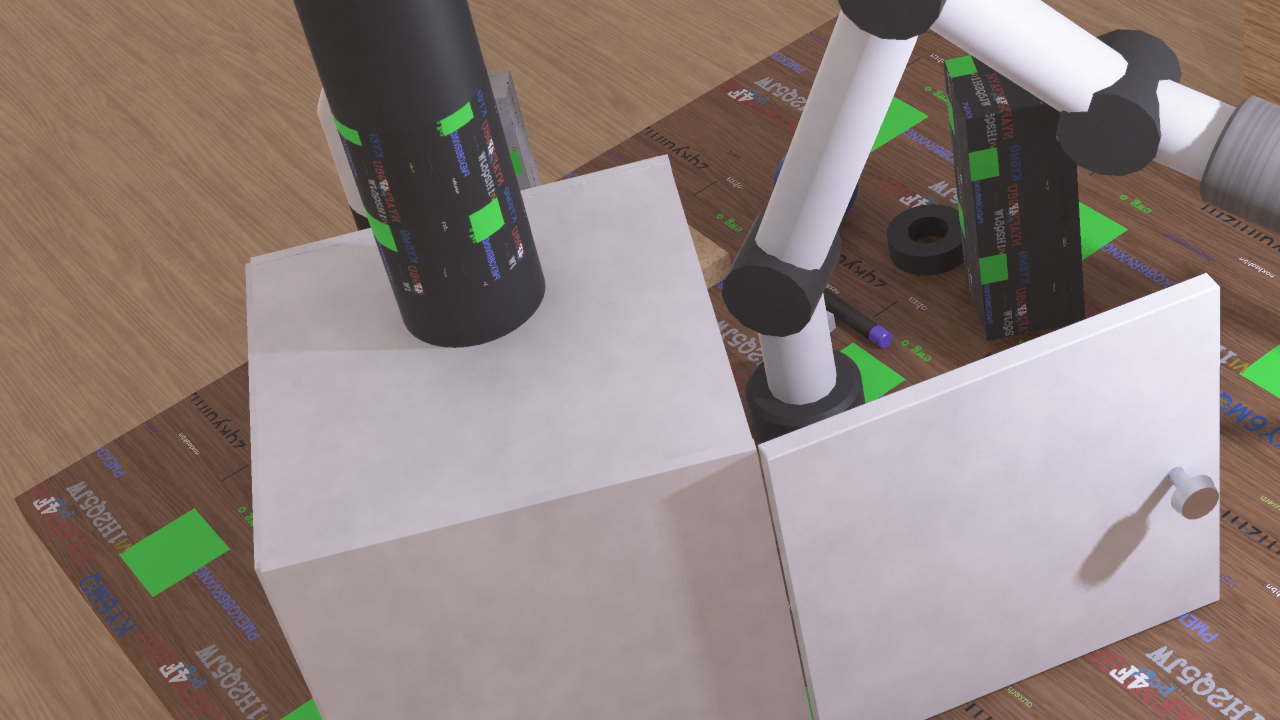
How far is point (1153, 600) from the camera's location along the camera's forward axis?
50.72 inches

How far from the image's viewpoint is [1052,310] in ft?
4.964

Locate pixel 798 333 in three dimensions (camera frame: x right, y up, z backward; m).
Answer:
(0.107, 0.018, -1.419)

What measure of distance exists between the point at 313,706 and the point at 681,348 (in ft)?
1.290

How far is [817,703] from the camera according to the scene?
4.067 feet

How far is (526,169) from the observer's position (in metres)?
1.594

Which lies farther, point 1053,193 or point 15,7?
point 15,7

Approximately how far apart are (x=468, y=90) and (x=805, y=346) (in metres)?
0.392

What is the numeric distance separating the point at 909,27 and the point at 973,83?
240mm

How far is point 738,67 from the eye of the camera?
9.961 feet

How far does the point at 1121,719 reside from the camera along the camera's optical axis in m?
1.261

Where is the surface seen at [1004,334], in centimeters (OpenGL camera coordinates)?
(26.5, 1.9, -152.4)

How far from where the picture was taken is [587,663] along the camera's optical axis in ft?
3.931

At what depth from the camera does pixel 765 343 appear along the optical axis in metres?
1.438

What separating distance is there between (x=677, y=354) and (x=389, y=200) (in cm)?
18.2

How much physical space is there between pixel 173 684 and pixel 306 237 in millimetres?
1556

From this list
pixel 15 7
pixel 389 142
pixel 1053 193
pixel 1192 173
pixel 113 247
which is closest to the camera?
pixel 389 142

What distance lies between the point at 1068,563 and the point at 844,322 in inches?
14.65

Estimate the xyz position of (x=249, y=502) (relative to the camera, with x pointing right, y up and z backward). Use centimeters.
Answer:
(-28.8, -10.5, -154.4)

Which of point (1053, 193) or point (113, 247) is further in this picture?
point (113, 247)

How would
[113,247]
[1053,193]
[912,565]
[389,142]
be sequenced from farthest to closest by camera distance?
[113,247] > [1053,193] > [912,565] > [389,142]

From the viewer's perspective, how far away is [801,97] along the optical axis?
1794mm
